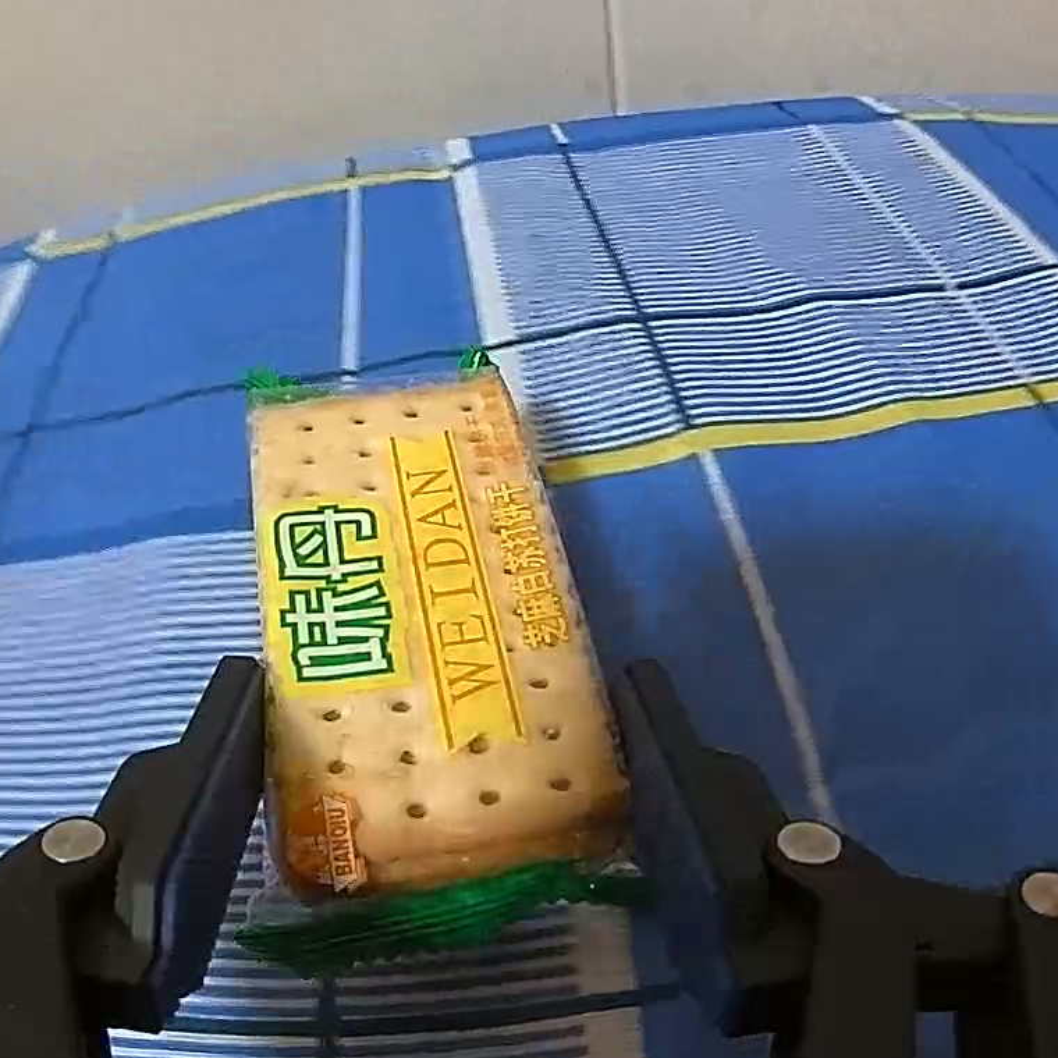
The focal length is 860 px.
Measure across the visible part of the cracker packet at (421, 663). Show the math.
Real size ≈ 4.5 cm
Edges: (269, 676), (590, 649)
Size in pixels = √((590 - 269)² + (676 - 649)²) = 322 px
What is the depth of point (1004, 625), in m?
0.14
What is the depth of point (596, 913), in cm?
11.4
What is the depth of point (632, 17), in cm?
33.5
